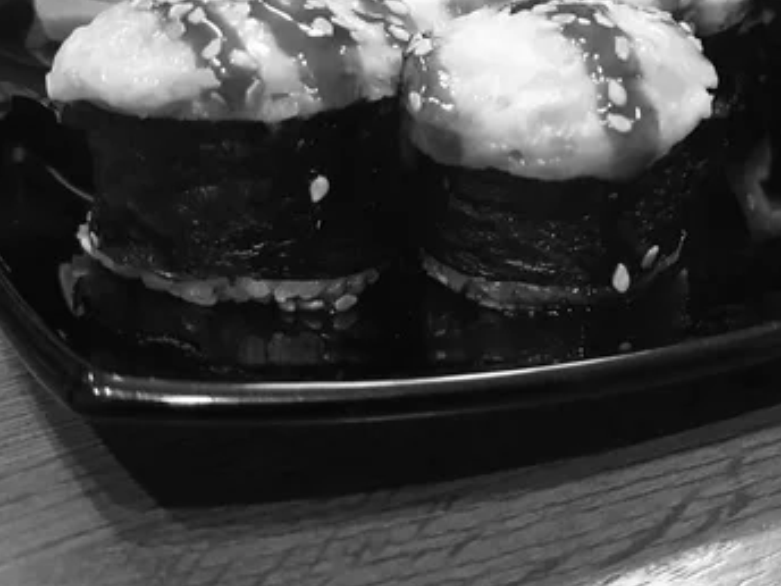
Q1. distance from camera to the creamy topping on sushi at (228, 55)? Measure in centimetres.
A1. Approx. 27.0 cm

